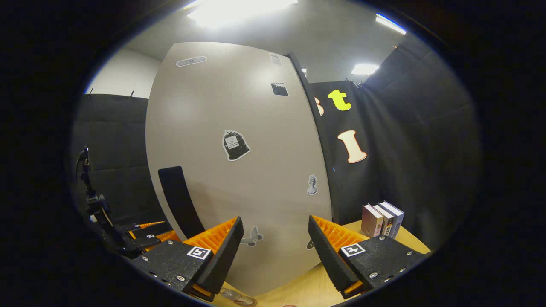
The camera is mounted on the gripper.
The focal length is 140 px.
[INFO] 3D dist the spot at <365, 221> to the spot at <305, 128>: 21.8 in.
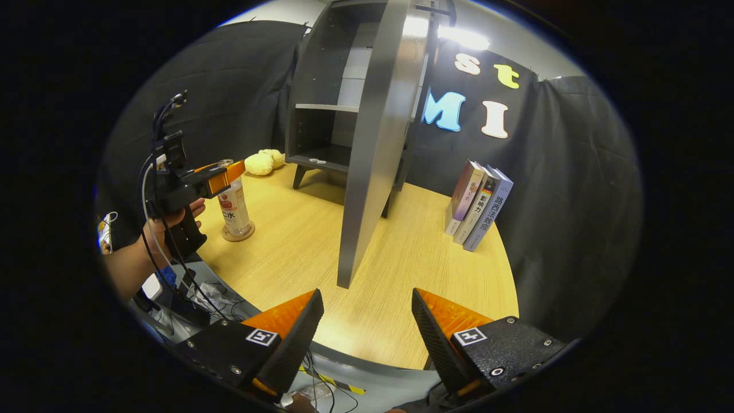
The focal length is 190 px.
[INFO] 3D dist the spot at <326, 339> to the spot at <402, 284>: 7.8 in.
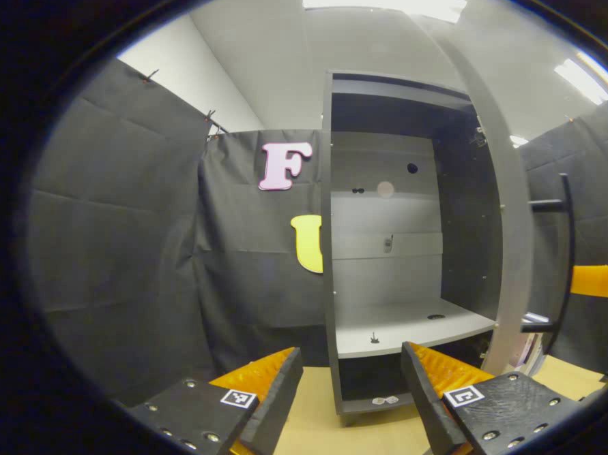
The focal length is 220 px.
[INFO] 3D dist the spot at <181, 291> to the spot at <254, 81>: 88.5 in.
